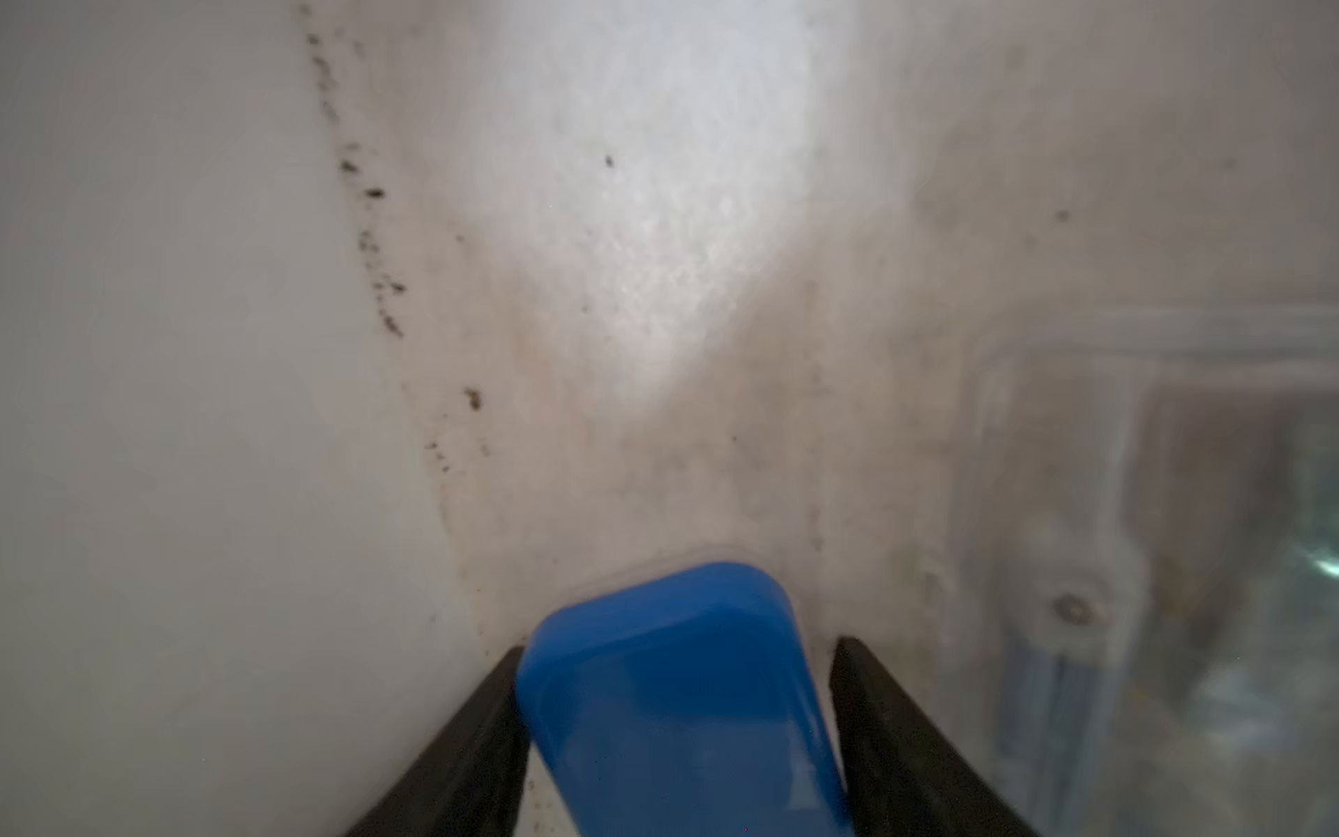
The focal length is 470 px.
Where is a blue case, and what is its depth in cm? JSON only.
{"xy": [667, 699], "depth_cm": 8.5}
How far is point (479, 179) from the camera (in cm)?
7.8
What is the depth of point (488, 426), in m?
0.09
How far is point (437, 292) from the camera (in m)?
0.08
